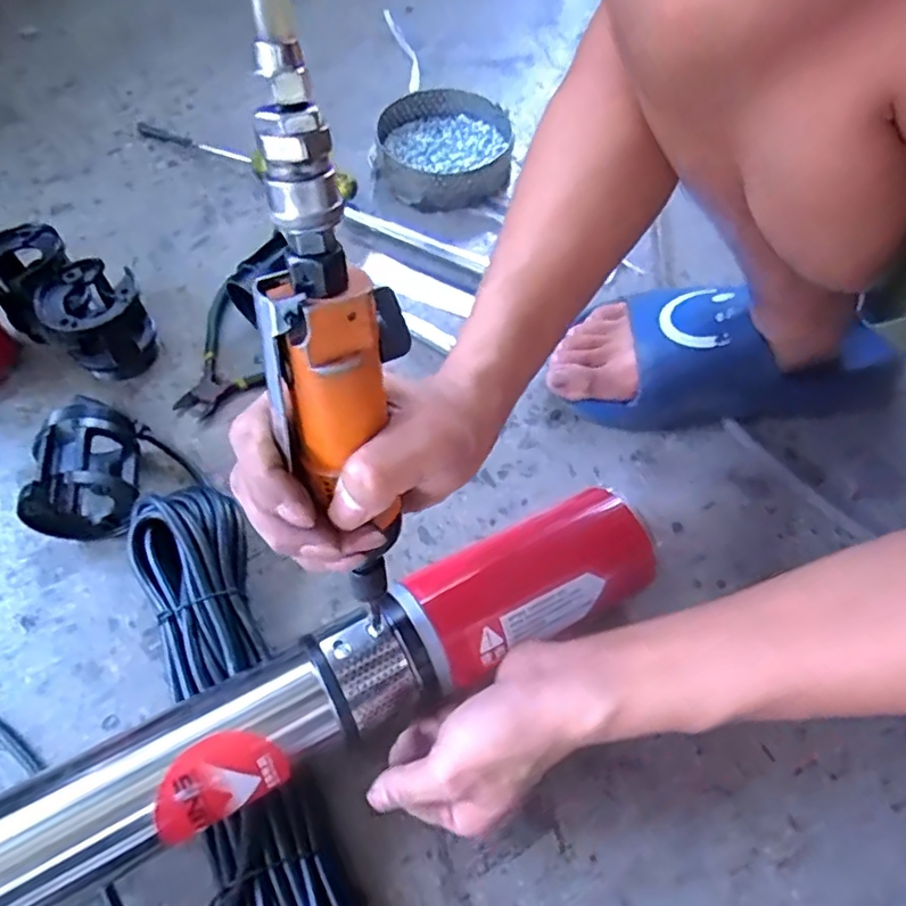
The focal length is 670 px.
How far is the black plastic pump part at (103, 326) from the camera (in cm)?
54.1
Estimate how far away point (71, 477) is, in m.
0.45
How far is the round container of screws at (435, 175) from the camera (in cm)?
69.4
